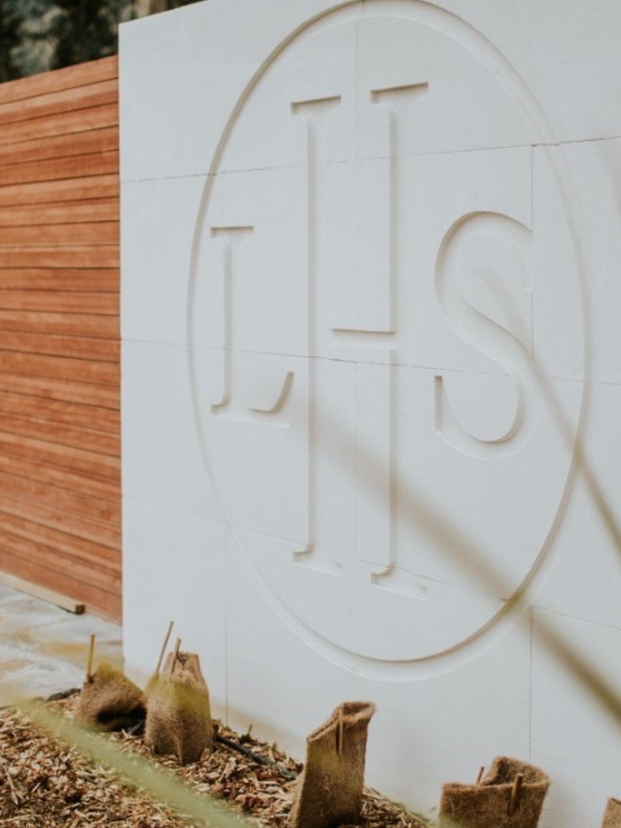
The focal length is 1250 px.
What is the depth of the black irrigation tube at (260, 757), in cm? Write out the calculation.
Opposite edges: (214, 735), (295, 778)
Real span ≈ 28.2 cm
Span in pixels = √((295 - 214)² + (778 - 735)²) = 92 px
Distance = focal length × real span / span in pixels = 1250 × 28.2 / 92 = 383.2 cm
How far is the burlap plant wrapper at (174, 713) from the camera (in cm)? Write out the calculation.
Opposite edges: (180, 647), (180, 764)
Real span ≈ 35.8 cm
Span in pixels = 764 - 647 = 117 px
Distance = focal length × real span / span in pixels = 1250 × 35.8 / 117 = 382.5 cm
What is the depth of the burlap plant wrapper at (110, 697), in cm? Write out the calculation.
Opposite edges: (75, 704), (145, 704)
Real span ≈ 23.2 cm
Span in pixels = 145 - 75 = 70 px
Distance = focal length × real span / span in pixels = 1250 × 23.2 / 70 = 414.3 cm
